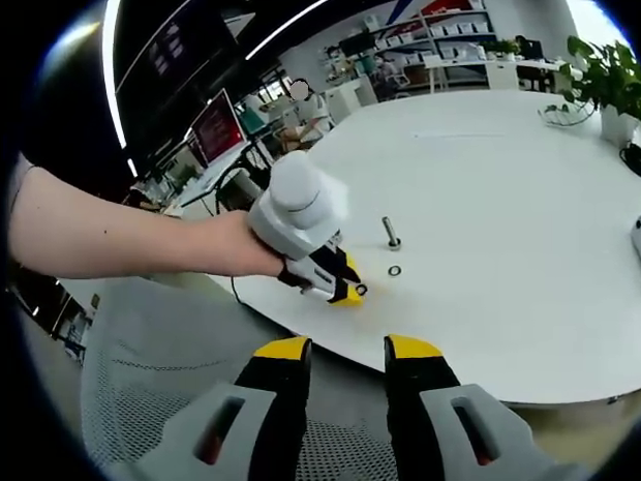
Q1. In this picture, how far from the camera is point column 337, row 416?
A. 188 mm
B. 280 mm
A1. A

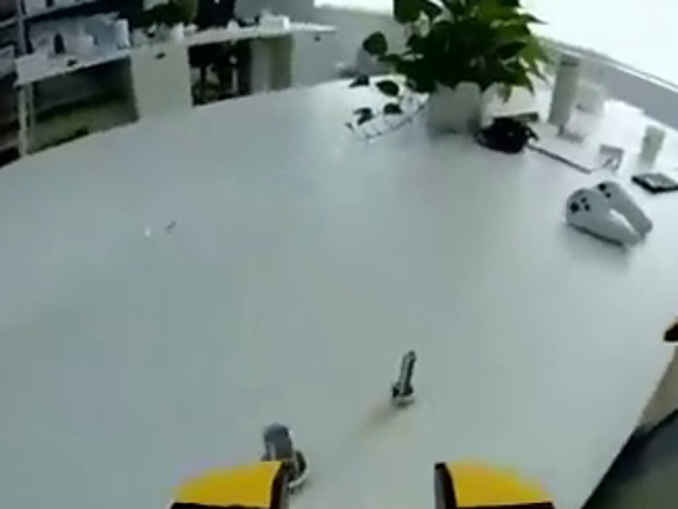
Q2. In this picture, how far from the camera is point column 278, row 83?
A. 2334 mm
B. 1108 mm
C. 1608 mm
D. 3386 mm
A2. D

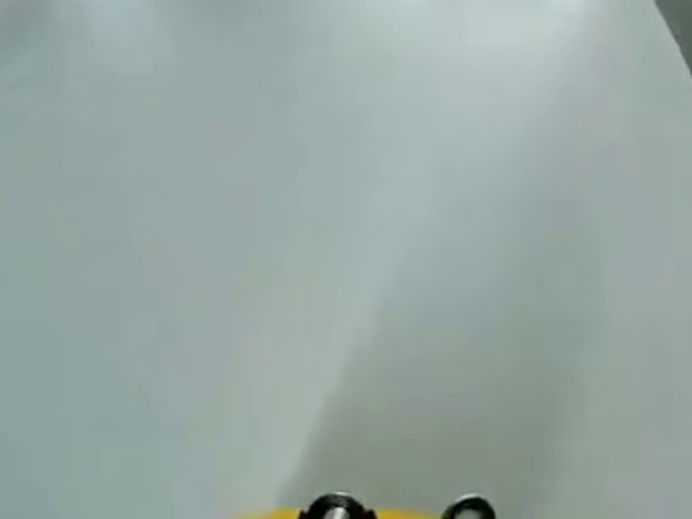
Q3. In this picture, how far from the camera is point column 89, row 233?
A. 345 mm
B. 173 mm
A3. B

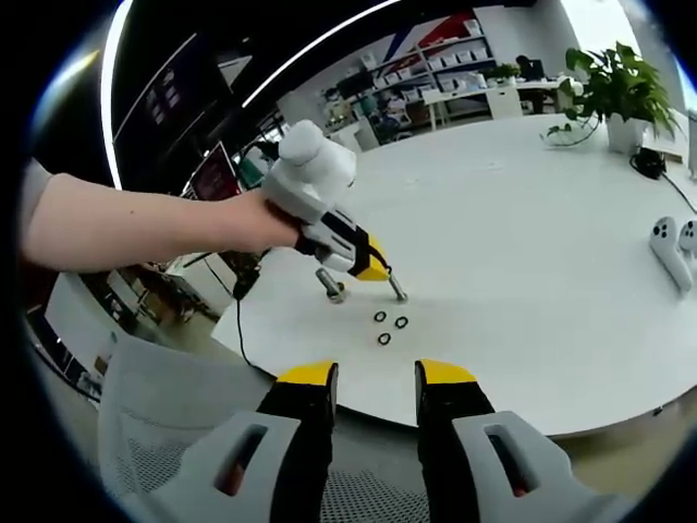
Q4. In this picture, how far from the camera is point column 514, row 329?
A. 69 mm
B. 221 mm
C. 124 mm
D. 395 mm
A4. B

